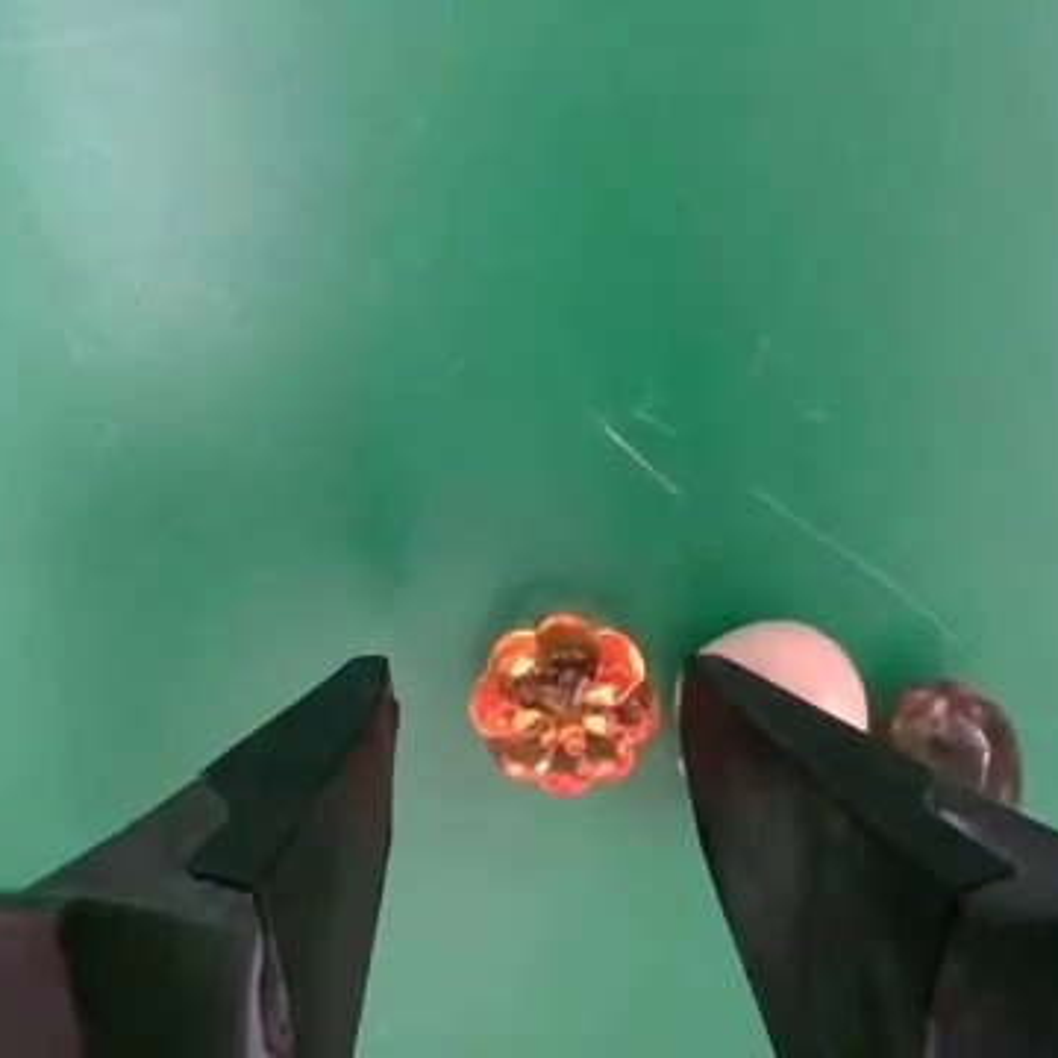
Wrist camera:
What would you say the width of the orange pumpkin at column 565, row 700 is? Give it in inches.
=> 0.9 in
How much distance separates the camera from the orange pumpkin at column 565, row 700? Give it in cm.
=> 12.3 cm
